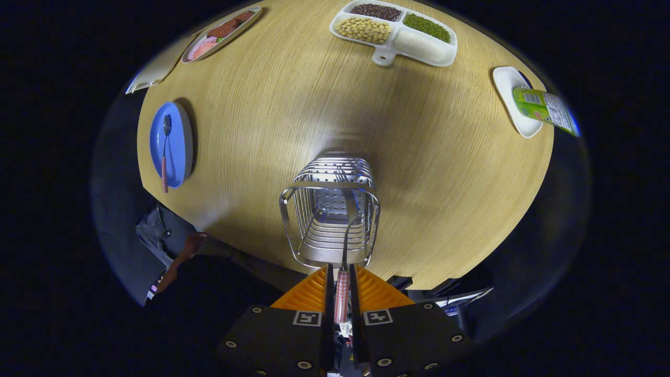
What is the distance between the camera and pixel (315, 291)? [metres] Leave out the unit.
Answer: 0.096
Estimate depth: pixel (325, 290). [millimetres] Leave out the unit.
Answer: 95
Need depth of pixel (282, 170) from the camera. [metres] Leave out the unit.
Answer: 0.226
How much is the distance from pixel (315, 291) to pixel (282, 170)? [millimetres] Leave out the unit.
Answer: 183
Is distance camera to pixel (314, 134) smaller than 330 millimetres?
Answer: Yes
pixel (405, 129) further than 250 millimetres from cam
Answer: No
